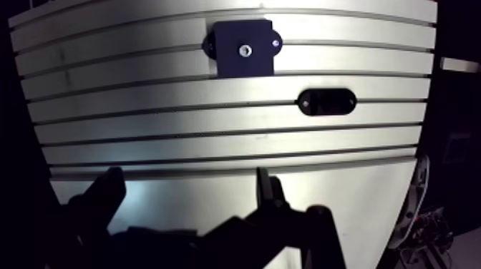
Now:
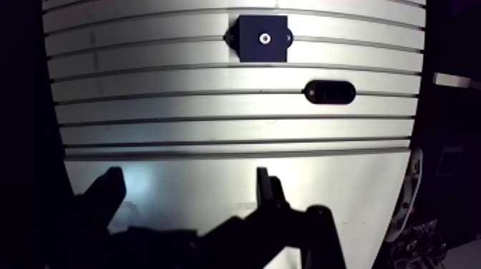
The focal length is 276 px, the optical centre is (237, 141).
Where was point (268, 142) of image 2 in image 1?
[259, 157]
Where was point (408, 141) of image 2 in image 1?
[414, 149]
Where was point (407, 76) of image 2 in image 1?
[415, 80]
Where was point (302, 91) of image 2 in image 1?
[295, 102]
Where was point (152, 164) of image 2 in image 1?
[140, 183]
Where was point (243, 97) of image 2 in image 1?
[228, 111]
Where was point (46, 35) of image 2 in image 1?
[16, 54]
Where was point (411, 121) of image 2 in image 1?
[419, 128]
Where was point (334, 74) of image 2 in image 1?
[331, 81]
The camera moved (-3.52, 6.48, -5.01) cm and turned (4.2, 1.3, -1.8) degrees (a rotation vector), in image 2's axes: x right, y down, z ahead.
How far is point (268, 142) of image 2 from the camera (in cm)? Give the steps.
Same point in image 1: (259, 157)
Lens distortion: small
Corrected for the turn = (259, 157) rotated by (-4.2, -1.3, 1.8) degrees = (252, 178)
Disparity in y = 178 - 142 = 36 px
Pixels from centre = 178 - 141 = 37 px
Depth = (focal length * move down - pixels from centre * move ahead) / disparity = (276 * 6.48 - 37 * (-5.01)) / 36 = (1788.48 - (-185.37)) / 36 = 1973.85 / 36 = 54.8 cm
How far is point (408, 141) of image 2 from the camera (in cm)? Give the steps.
Same point in image 1: (414, 149)
Lens distortion: too large to triangulate
Depth by eye ~ 54.8 cm
